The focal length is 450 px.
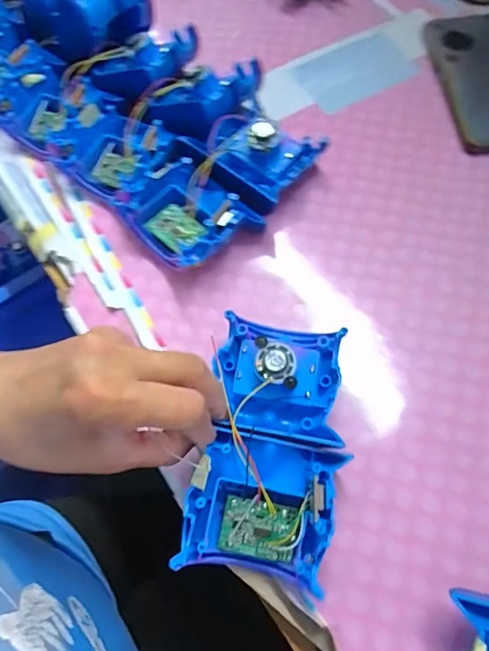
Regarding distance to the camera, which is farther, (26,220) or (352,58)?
(352,58)

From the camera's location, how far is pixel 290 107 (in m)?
0.44

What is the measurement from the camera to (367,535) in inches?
10.40

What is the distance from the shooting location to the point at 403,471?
0.932 feet

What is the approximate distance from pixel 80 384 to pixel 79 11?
0.37 meters

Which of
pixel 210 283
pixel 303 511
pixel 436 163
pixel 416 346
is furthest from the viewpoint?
pixel 436 163

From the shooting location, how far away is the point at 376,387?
0.31 metres

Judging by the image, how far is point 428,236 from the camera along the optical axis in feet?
1.21

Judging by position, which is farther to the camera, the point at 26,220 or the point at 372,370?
the point at 26,220

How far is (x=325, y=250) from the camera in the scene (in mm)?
367

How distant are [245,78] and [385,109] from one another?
13.4 centimetres

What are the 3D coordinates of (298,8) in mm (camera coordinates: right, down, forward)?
(56, -325, 498)

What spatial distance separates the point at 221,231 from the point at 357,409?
16.2 cm

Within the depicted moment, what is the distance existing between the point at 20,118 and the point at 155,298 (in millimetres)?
219

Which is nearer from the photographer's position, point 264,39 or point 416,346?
point 416,346

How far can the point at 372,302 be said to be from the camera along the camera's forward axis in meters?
0.34

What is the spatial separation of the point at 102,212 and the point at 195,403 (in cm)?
23.8

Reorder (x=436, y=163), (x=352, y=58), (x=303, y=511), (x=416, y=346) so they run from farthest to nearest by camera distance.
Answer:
(x=352, y=58)
(x=436, y=163)
(x=416, y=346)
(x=303, y=511)

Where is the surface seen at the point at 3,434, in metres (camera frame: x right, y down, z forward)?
(-0.122, 0.056, 0.228)

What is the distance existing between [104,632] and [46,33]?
19.98 inches

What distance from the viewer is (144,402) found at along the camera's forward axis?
0.21 meters

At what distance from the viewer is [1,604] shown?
22.5 centimetres

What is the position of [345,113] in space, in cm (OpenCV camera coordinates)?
(9.3, -19.2, 43.2)
